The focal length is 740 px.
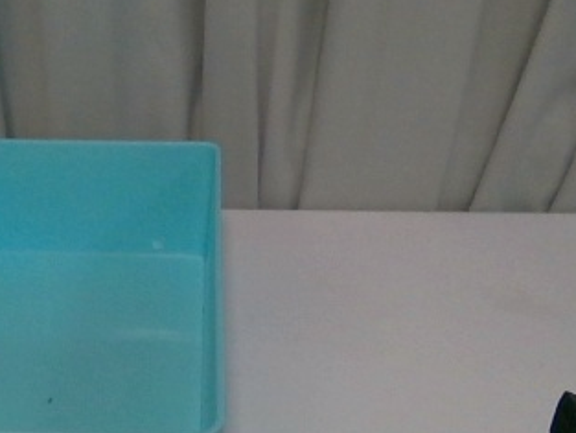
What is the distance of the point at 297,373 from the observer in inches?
19.64

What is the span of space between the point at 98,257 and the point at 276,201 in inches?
6.93

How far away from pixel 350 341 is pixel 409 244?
170 mm

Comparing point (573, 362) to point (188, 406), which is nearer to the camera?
point (188, 406)

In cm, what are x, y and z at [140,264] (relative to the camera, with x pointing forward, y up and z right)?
(59.7, -4.0, -12.2)

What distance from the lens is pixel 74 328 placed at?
1.674ft

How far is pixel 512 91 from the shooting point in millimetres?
664

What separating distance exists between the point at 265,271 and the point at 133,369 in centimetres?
17.2

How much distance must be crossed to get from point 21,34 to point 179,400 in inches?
13.09

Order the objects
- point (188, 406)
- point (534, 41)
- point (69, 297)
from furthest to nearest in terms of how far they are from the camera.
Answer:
1. point (534, 41)
2. point (69, 297)
3. point (188, 406)

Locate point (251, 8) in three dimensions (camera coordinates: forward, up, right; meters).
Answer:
(0.585, 0.163, -0.030)

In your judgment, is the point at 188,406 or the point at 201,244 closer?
the point at 188,406

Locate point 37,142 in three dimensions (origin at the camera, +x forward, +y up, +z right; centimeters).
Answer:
(54.9, 5.7, -19.2)

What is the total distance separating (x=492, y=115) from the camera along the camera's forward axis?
0.67m

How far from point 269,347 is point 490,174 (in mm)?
290

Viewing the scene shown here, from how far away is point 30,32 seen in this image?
1.918ft

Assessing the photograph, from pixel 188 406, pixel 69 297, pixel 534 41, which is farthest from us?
pixel 534 41

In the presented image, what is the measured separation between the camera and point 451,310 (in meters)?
0.59

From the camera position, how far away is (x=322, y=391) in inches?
19.08

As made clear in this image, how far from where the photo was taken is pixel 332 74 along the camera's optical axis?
24.59 inches

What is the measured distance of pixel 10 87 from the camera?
23.86 inches

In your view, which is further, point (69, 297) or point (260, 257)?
point (260, 257)

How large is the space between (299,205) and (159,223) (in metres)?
0.15
